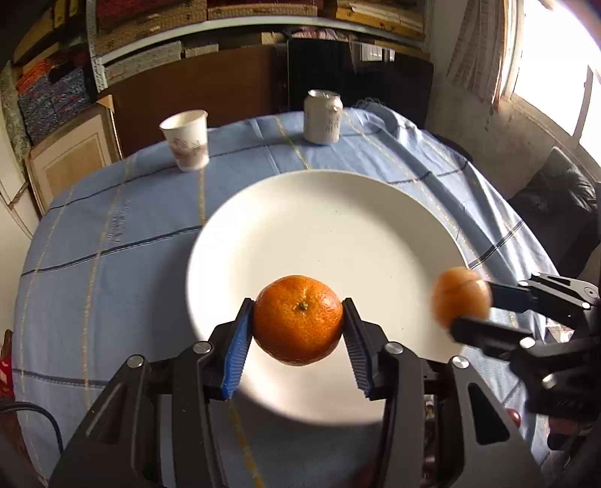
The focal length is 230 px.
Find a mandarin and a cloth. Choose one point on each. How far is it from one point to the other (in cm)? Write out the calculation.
Mandarin: pixel (297, 312), depth ~ 10.0 cm
Cloth: pixel (101, 297), depth ~ 18.3 cm
Offset in the image plane ~ 21.8 cm
Depth offset = 18.3 - 10.0 = 8.3 cm
Distance = sqrt(offset in the image plane**2 + depth offset**2) = sqrt(21.8**2 + 8.3**2) = 23.3 cm
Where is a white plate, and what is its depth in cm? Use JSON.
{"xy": [347, 231], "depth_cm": 24.4}
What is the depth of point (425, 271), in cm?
21.0
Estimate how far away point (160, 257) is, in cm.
22.1
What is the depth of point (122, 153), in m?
0.821
